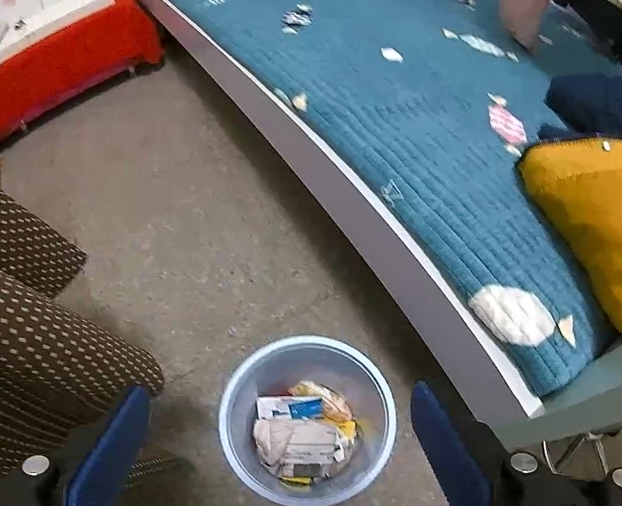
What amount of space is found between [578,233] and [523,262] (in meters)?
0.080

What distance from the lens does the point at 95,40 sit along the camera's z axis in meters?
1.105

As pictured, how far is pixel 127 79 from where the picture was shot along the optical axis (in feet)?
4.457

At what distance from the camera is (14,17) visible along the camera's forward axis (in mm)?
1032

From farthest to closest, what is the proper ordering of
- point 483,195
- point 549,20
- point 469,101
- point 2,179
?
point 2,179
point 549,20
point 469,101
point 483,195

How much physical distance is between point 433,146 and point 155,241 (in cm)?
72.5

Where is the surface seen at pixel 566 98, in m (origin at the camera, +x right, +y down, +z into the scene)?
(0.468, -0.288, 0.560)

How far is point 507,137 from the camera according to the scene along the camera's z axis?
0.549 m

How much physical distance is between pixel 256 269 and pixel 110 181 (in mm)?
564

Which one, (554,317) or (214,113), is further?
(214,113)

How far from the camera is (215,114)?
3.965 ft

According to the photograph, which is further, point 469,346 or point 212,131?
point 212,131

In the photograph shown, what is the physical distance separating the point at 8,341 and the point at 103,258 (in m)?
0.771

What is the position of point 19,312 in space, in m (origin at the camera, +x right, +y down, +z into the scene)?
(-0.228, 0.043, 0.242)

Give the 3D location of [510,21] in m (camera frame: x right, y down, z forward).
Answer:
(0.467, -0.538, 0.698)

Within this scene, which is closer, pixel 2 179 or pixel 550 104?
pixel 550 104

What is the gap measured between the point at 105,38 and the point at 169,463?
1381mm

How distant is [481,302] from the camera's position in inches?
16.07

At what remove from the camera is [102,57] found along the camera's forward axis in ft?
3.861

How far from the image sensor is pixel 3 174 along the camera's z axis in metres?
1.103

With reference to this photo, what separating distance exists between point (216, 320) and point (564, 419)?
71.8cm

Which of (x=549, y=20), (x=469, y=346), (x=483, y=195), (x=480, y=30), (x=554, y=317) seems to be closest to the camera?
(x=554, y=317)

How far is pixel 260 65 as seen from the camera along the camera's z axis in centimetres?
66.0
